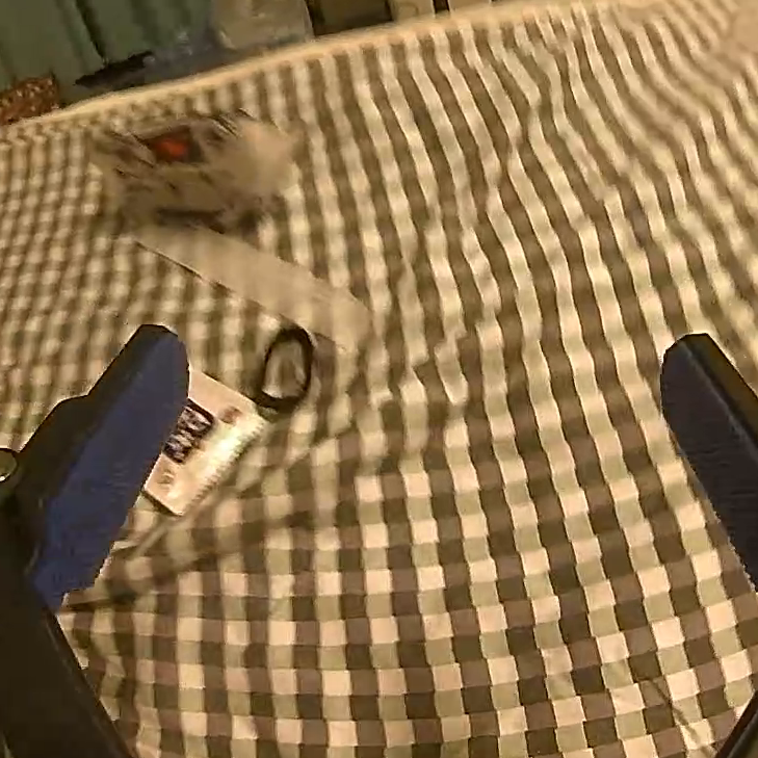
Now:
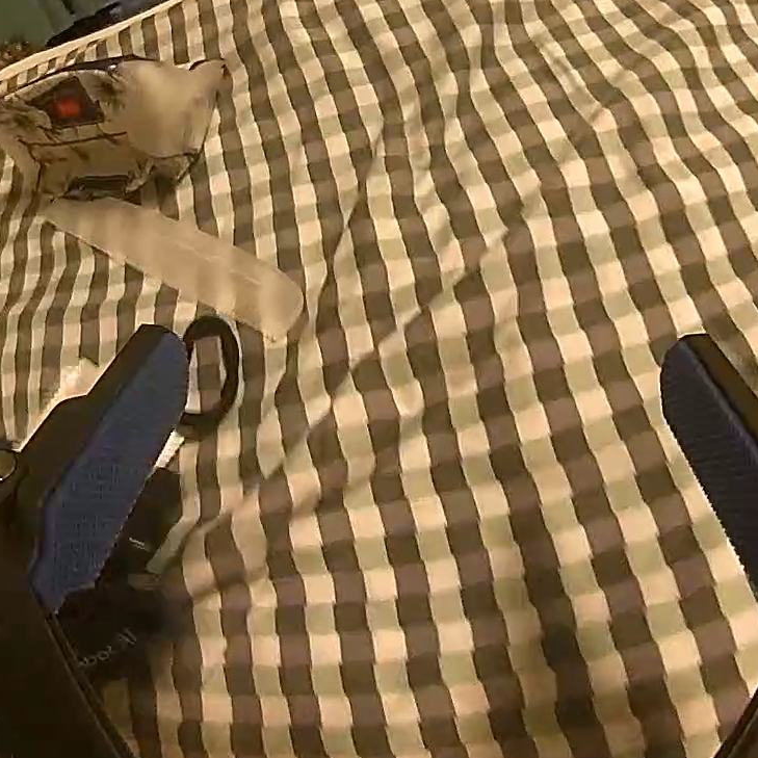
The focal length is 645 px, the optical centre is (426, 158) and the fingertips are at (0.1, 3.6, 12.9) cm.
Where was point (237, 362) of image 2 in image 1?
[312, 363]
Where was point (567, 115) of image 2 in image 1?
[583, 193]
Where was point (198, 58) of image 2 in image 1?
[280, 120]
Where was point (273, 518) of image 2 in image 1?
[346, 467]
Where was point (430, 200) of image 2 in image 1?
[475, 249]
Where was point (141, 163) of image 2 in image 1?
[232, 202]
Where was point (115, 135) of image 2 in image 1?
[214, 176]
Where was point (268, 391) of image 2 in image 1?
[340, 384]
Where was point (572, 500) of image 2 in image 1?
[574, 469]
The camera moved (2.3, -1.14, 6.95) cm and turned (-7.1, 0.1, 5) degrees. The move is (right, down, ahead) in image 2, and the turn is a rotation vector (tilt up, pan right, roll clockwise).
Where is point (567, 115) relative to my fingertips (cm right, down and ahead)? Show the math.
In image 1: (583, 193)
Lens distortion: too large to triangulate
Depth ≈ 24.9 cm
Right of the camera = (x - centre x) × depth / focal length = (567 - 426) × 24.9 / 645 = 5.4 cm
Down from the camera = (y - centre y) × depth / focal length = (115 - 158) × 24.9 / 645 = -1.7 cm
Offset = (right, down, depth) - fingertips = (5.4, -1.7, 24.9) - (0.1, 3.6, 12.9) = (5.3, -5.3, 12.0) cm
Between the fingers? no
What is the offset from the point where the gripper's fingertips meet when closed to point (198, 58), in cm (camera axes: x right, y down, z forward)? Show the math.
In image 1: (280, 120)
Lens distortion: too large to triangulate
Depth ≈ 31.4 cm
Right of the camera ≈ -11.7 cm
Down from the camera ≈ -5.1 cm
Offset = (right, down, depth) - fingertips = (-11.7, -5.1, 31.4) - (0.1, 3.6, 12.9) = (-11.8, -8.7, 18.5) cm
Between the fingers? no
